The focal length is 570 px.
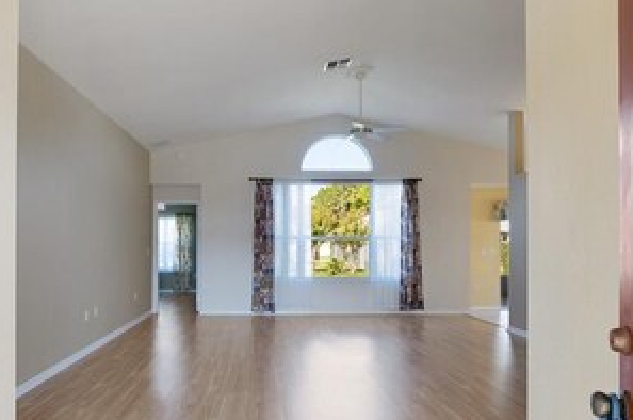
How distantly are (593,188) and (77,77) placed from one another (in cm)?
495

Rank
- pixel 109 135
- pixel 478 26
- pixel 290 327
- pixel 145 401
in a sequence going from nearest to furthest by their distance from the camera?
pixel 145 401 → pixel 478 26 → pixel 109 135 → pixel 290 327

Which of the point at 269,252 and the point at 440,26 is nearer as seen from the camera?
the point at 440,26

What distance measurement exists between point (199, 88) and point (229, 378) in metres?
3.19

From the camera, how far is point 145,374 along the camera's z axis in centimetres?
495

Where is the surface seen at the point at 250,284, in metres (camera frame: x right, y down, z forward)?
(-1.15, 1.29, 9.53)

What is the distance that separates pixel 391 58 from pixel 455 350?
10.7ft

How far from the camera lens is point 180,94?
6.39 meters

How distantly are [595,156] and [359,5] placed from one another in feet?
11.3

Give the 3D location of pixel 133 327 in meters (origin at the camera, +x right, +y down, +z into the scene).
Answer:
(-2.59, 1.66, 7.71)

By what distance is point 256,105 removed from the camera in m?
7.68

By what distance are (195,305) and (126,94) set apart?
5619 mm

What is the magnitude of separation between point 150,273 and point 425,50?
5775 millimetres

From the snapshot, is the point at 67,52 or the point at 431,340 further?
the point at 431,340

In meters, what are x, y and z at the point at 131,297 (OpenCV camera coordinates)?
(-2.68, 1.27, 7.90)

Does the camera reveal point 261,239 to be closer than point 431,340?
No

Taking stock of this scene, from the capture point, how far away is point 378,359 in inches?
232

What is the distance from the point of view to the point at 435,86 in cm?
707

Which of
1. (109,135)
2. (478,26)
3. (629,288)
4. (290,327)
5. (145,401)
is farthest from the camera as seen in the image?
(290,327)

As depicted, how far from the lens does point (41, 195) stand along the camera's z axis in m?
4.67

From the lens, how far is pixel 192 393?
433 cm

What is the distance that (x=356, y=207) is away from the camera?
990cm

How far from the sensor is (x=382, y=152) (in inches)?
388
